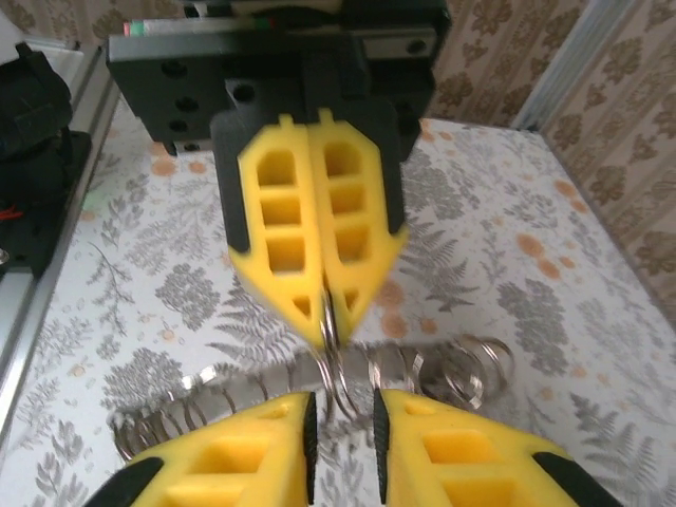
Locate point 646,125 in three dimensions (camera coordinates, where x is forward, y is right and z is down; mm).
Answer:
(612, 459, -192)

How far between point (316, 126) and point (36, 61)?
1.137 feet

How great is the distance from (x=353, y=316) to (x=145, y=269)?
0.347 meters

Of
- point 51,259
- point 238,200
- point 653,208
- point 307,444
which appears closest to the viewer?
point 307,444

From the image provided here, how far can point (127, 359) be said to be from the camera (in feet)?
1.136

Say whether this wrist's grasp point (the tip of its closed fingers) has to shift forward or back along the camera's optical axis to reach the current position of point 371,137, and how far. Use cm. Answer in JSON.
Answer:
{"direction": "forward", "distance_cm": 2.2}

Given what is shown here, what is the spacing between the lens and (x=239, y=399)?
0.345m

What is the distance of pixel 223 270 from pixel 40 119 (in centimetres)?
20.2

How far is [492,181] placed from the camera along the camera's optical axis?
25.03 inches

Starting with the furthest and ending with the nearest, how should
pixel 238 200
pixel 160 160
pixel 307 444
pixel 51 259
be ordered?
pixel 160 160, pixel 51 259, pixel 238 200, pixel 307 444

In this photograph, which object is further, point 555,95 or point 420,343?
point 555,95

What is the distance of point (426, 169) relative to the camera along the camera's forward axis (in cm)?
61.4

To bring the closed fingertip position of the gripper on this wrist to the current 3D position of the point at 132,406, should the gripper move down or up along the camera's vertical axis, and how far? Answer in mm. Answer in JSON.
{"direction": "down", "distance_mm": 86}

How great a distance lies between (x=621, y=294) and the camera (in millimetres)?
543

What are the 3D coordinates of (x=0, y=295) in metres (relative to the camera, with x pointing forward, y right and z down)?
(0.356, -0.298, 0.037)

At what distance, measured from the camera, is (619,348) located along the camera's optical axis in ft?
1.585

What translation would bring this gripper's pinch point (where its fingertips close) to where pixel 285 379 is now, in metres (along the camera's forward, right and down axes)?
(0.272, -0.050, 0.077)

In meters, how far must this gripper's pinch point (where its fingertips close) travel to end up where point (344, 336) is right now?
0.026

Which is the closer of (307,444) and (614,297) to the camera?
(307,444)

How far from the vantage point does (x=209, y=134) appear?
0.474ft

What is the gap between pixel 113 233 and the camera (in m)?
0.420

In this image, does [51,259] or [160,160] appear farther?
[160,160]

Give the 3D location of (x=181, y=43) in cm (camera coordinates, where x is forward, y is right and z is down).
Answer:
(11.1, -4.4, -5.7)

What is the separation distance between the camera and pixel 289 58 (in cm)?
11.7

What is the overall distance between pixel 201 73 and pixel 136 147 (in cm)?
44.9

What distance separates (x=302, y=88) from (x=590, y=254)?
23.38 inches

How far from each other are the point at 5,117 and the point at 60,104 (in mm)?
46
